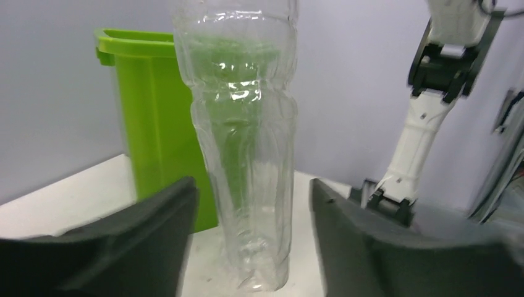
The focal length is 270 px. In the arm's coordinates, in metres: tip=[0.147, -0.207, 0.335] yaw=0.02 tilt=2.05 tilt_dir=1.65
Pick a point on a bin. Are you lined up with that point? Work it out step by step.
Bin: at (153, 98)
Going straight down, the gripper lands: below the picture
Error right in the picture ~ -0.158 m
Error up in the picture ~ 0.271 m
Picture right, in the arm's axes = (cos(yaw), sin(yaw)) = (cos(0.02), sin(0.02)) = (1.000, 0.020)
Picture up, in the arm's axes = (-sin(yaw), cos(yaw)) = (-0.020, 1.000)
Move = error right * picture right + error up * picture up = -0.158 * (1.000, 0.020) + 0.271 * (-0.020, 1.000) = (-0.163, 0.268) m
New position = tip + move = (0.147, -0.207) + (-0.163, 0.268) = (-0.016, 0.061) m
Length of the move = sqrt((-0.163)**2 + 0.268**2) = 0.314 m
Lined up (within 0.02 m)? 0.314 >= 0.02, so no
